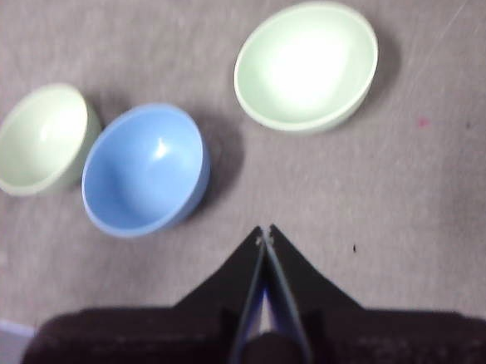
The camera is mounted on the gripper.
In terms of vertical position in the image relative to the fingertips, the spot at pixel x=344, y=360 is further down.
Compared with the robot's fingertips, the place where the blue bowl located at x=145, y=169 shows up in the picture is higher.
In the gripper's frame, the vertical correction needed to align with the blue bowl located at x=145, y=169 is 0.09 meters down.
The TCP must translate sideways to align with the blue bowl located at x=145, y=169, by 0.14 meters to the left.
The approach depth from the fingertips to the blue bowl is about 0.28 meters.
